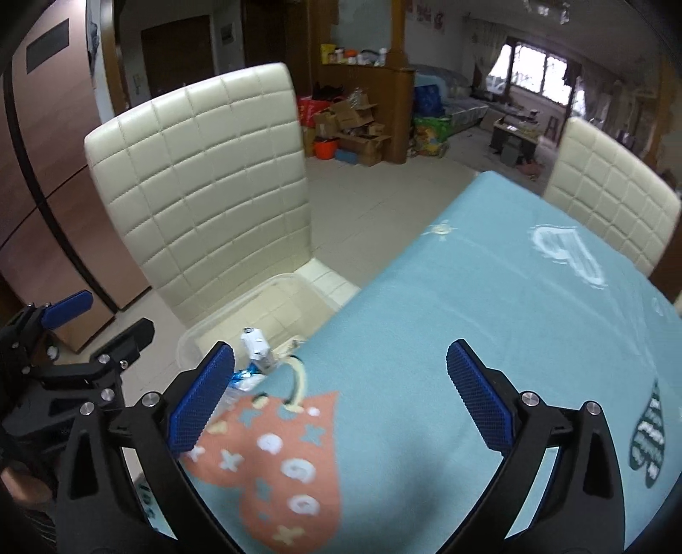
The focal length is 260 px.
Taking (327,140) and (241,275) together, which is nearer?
(241,275)

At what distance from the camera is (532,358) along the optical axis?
0.644ft

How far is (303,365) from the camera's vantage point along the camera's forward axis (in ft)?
0.68

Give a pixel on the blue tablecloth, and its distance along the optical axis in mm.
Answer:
(490,320), 230 mm

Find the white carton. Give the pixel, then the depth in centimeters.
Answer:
(256, 347), 42.1 centimeters

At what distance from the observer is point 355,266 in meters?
1.33

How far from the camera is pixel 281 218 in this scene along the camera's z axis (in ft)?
1.82

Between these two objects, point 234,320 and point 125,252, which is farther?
point 125,252

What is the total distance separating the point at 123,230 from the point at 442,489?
0.51 meters

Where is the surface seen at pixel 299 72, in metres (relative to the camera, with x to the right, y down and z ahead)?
(-0.387, -1.923, 1.955)

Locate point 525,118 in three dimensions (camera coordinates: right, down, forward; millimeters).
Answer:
(2986, -2498, 2884)

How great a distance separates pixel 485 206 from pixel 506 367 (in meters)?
0.27

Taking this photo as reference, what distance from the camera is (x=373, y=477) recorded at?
14.3cm

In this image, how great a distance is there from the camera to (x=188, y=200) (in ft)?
1.26

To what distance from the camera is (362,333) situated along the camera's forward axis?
227mm

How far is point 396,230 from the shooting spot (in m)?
1.51

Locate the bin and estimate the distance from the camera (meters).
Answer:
[239,311], 0.453 meters

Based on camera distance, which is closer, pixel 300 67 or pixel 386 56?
pixel 386 56

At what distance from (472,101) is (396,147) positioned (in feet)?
9.63

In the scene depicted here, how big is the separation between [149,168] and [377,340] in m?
0.41
